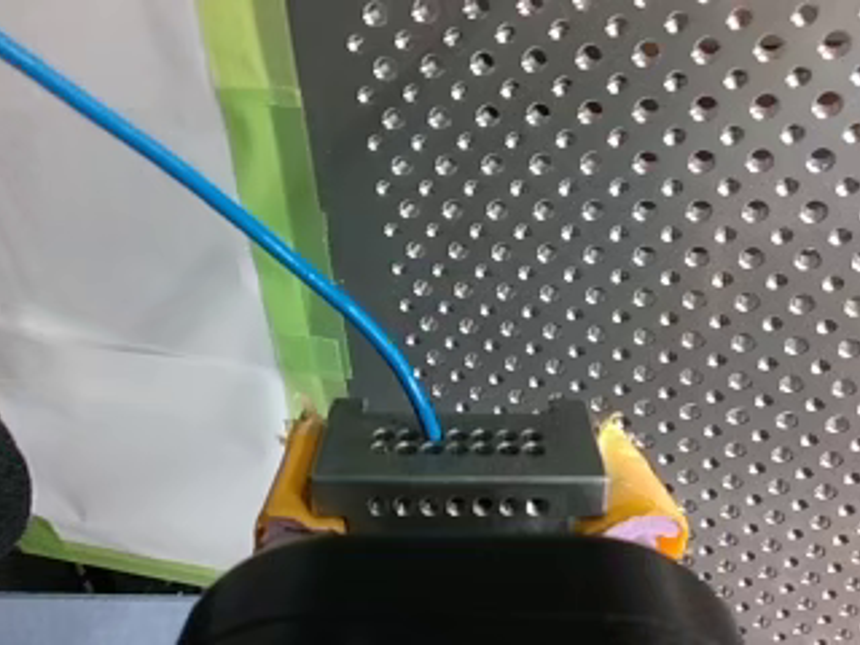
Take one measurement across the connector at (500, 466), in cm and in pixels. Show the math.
Physical size ≈ 4.1 cm
Edges: (313, 466), (603, 466)
Apparent size = 603 - 313 = 290 px
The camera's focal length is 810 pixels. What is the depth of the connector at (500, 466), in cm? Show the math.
Depth = focal length * physical size / apparent size = 810 * 4.1 / 290 = 11.5 cm
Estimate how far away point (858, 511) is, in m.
0.374
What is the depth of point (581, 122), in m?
0.307
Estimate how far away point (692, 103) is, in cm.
29.1
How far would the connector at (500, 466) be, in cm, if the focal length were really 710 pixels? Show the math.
Depth = focal length * physical size / apparent size = 710 * 4.1 / 290 = 10.0 cm
